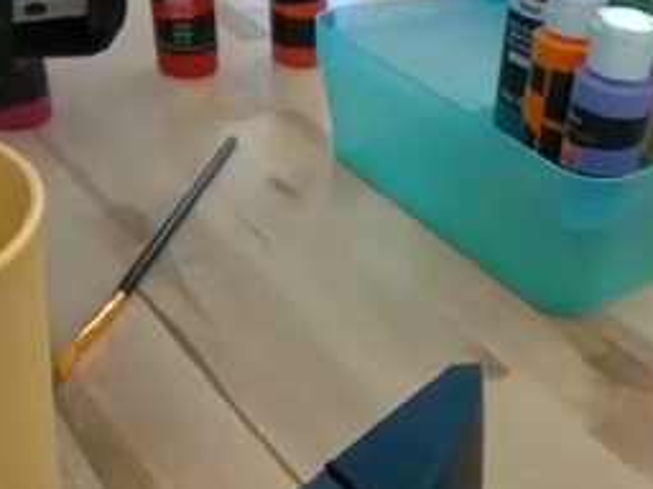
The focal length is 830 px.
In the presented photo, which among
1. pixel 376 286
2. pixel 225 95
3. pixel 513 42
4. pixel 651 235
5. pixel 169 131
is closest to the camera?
pixel 651 235

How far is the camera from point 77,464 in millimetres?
262

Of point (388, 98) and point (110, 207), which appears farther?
point (110, 207)

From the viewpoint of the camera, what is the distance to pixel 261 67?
1.675 feet

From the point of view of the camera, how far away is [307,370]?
29.3 centimetres

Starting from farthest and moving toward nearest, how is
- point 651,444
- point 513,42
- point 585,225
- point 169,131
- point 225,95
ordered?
point 225,95 > point 169,131 > point 513,42 > point 585,225 > point 651,444

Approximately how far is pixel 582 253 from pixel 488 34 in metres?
0.20

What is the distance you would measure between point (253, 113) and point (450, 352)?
0.21m

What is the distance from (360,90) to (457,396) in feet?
0.96

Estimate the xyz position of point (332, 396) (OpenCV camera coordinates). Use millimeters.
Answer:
(3, 51, 283)

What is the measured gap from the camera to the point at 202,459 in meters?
0.26

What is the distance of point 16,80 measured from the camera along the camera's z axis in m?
0.42

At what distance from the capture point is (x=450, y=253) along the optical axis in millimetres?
352

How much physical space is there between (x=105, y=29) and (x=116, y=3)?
0.01 meters

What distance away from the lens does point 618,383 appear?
0.927ft

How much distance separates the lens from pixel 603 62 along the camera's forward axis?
1.018 ft

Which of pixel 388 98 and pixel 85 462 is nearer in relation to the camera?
pixel 85 462

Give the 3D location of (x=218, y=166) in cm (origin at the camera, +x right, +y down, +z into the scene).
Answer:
(-4.8, -3.6, 40.8)

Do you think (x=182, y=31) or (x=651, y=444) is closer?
(x=651, y=444)

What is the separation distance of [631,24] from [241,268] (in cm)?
18.0

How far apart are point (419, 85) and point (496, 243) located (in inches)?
2.75

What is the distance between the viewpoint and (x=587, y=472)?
0.821 ft

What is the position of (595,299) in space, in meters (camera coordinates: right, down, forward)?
(0.104, 0.021, 0.309)
